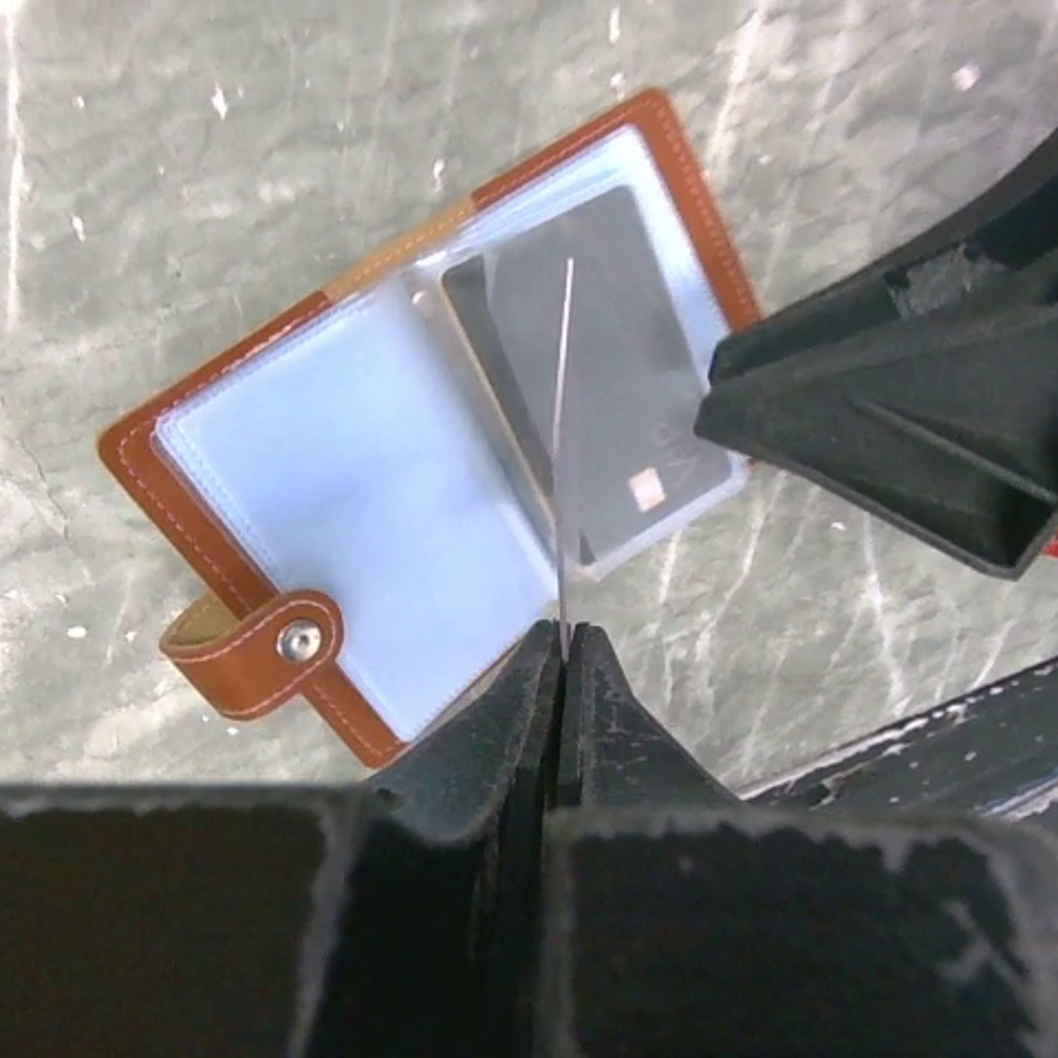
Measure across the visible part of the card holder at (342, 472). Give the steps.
Real size ≈ 17.2 cm
Edges: (163, 649), (741, 269)
Size in the image = √((741 - 163)² + (649 - 269)²) = 692 px
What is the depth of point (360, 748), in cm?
21.3
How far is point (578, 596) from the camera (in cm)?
25.3
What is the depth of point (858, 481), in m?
0.20
